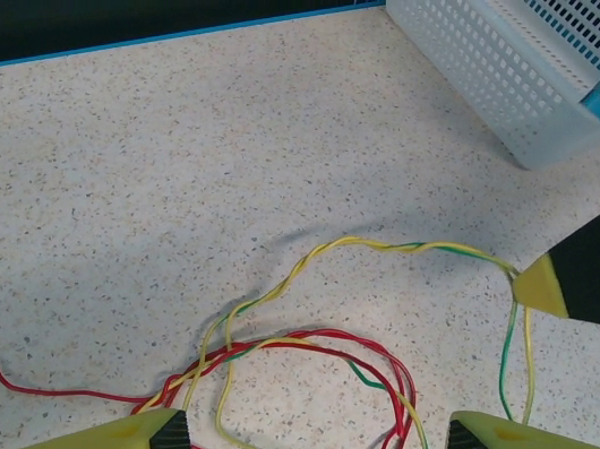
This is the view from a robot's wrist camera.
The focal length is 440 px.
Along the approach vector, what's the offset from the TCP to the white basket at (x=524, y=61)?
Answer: ~33.7 cm.
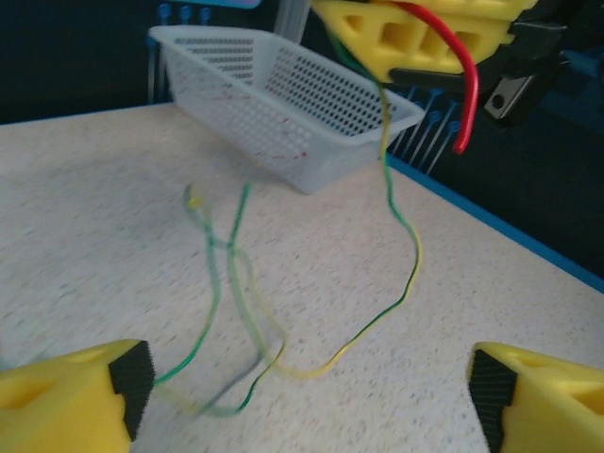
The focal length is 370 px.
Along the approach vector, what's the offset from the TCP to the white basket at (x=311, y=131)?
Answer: ~32.3 cm.
